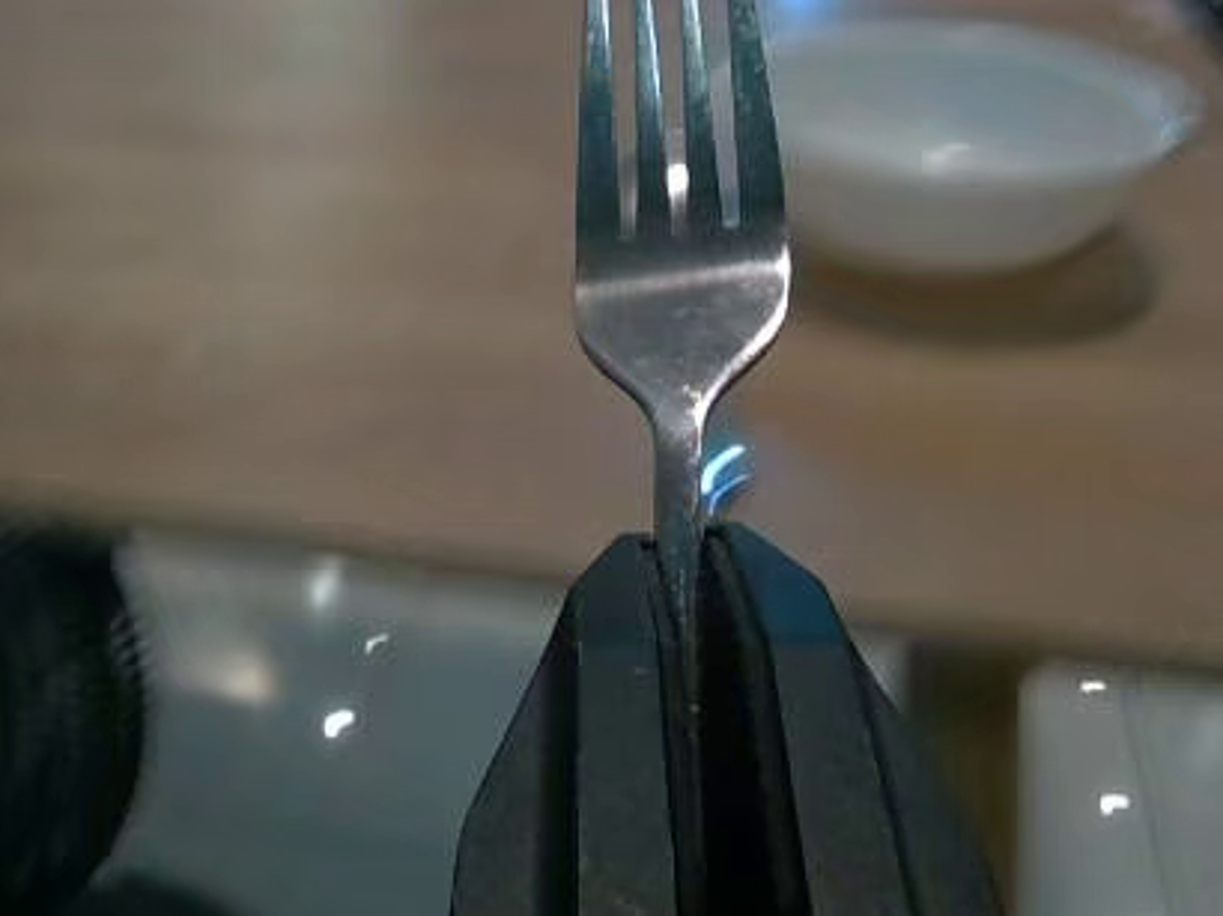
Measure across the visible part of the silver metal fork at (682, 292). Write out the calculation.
True size ≈ 2.2 cm
Edges: (577, 292), (786, 292)
Size in the image = 786 - 577 = 209 px
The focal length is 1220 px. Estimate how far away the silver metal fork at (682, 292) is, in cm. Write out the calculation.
Distance = focal length · true size / size in the image = 1220 · 2.2 / 209 = 12.8 cm
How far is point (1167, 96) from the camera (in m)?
0.423
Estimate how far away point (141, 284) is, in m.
0.425
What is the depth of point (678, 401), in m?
0.117
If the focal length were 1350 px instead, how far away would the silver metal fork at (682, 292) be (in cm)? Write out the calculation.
Distance = focal length · true size / size in the image = 1350 · 2.2 / 209 = 14.2 cm
